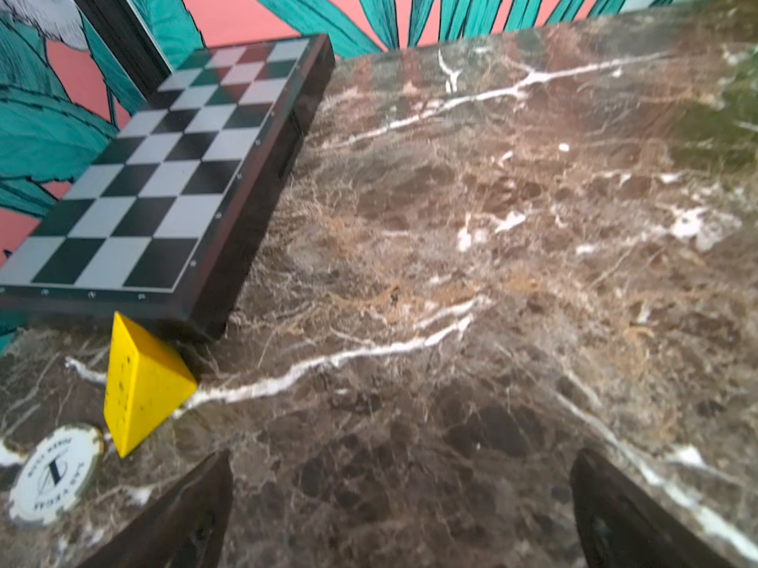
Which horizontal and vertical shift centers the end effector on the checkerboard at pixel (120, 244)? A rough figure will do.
For a straight-on approach to the checkerboard at pixel (120, 244), shift the end effector 0.16 meters left and 0.01 meters up.

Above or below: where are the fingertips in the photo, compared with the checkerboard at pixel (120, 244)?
In the photo, the fingertips are below the checkerboard at pixel (120, 244).

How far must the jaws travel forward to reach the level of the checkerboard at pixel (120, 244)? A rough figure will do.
Moving straight along its axis, the tool tip reaches the level of the checkerboard at pixel (120, 244) after 0.12 meters.

